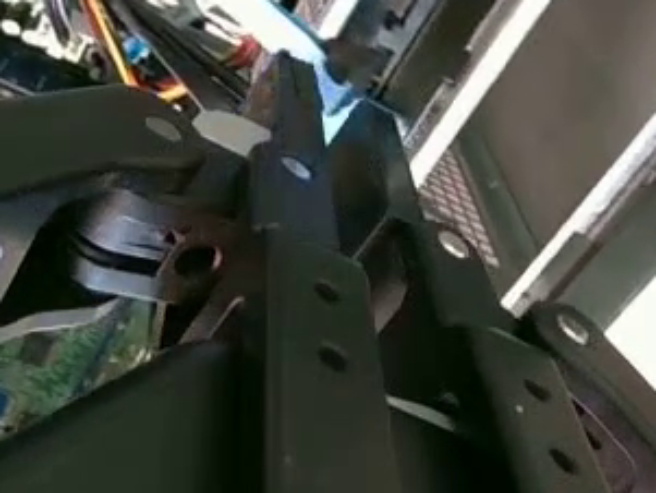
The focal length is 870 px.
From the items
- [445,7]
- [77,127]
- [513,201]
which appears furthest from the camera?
[513,201]

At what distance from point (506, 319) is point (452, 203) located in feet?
0.619

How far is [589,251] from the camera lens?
0.229m

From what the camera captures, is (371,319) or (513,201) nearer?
(371,319)

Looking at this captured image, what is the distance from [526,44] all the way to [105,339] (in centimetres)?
24.3

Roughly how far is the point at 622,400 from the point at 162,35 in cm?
22.4

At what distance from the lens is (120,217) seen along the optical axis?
0.343ft

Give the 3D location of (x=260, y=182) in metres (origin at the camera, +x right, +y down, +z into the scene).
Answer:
(-0.009, -0.009, 0.114)

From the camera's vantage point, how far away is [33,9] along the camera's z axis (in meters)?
0.331

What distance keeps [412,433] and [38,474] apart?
1.61 inches

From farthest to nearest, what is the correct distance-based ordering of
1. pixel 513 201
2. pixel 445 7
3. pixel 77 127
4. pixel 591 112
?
pixel 513 201 > pixel 591 112 > pixel 445 7 > pixel 77 127

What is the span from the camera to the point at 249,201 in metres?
0.110

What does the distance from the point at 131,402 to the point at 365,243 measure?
60 millimetres

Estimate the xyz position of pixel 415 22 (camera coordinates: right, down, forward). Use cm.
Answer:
(2.1, -5.5, 21.0)

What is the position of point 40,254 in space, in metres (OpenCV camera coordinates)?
(-0.035, 0.001, 0.104)

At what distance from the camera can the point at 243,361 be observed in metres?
0.086

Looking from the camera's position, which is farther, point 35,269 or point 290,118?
point 290,118

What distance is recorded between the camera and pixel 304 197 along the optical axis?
0.379 ft

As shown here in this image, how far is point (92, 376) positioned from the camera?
1.424 feet

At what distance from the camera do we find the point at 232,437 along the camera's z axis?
3.09 inches

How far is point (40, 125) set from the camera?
0.097 metres

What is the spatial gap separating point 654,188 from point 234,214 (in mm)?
139
